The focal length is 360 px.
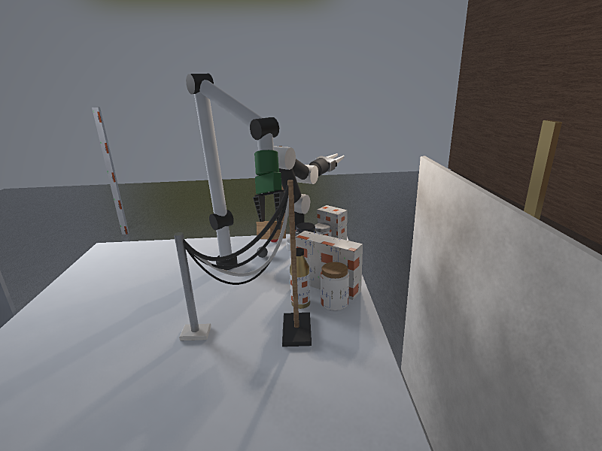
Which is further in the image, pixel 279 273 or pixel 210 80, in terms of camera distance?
pixel 279 273

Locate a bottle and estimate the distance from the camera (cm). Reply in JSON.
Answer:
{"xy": [302, 280], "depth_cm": 106.0}

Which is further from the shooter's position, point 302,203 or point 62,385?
point 302,203

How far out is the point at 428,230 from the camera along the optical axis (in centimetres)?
147.3

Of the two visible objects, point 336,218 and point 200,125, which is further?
point 336,218

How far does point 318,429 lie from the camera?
720mm

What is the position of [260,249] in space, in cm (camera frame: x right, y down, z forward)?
(-10.0, 6.1, 90.3)

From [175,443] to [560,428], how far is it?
798 millimetres

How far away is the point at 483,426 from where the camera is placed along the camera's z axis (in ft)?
3.622

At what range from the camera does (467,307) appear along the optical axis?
3.837 ft

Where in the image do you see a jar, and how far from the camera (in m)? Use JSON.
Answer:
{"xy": [334, 286], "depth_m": 1.042}

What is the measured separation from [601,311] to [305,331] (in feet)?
2.076

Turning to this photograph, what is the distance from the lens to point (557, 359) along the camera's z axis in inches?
30.61

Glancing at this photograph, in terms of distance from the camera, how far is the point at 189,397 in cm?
80.3

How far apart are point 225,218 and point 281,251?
0.963 ft

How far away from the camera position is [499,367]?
100.2 centimetres

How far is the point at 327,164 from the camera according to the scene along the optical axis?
157.9 centimetres

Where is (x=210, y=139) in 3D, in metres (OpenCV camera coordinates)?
(-0.294, -0.280, 1.182)

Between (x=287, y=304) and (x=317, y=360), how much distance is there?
0.840ft
